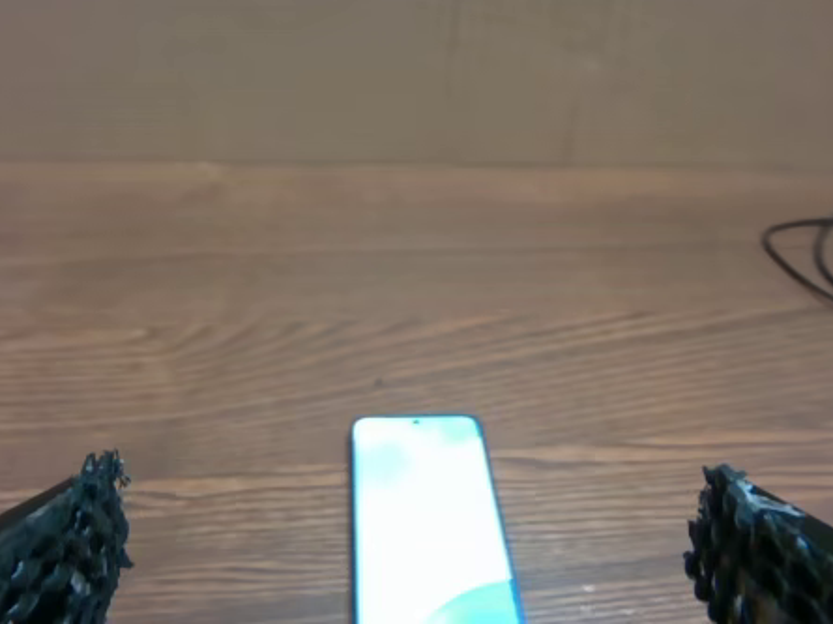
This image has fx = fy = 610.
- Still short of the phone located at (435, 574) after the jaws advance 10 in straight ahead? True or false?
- False
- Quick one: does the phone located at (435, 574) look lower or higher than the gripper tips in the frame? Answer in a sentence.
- In the frame, the phone located at (435, 574) appears lower than the gripper tips.
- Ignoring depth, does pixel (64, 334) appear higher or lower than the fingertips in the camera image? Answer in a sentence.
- In the camera image, pixel (64, 334) appears higher than the fingertips.
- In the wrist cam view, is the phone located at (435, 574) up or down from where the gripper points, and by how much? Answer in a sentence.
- Viewed through the wrist-mounted camera, the phone located at (435, 574) is displaced vertically from the gripper's boresight by 7 in down.
